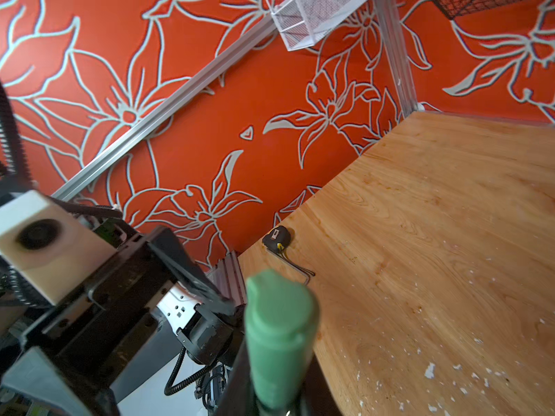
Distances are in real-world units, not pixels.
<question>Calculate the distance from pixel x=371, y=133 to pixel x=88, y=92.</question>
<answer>30.6 inches.</answer>
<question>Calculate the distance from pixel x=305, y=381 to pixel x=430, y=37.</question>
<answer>31.0 inches.</answer>
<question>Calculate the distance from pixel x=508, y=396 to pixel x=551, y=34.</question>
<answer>21.7 inches.</answer>
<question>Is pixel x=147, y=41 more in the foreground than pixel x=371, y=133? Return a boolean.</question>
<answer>True</answer>
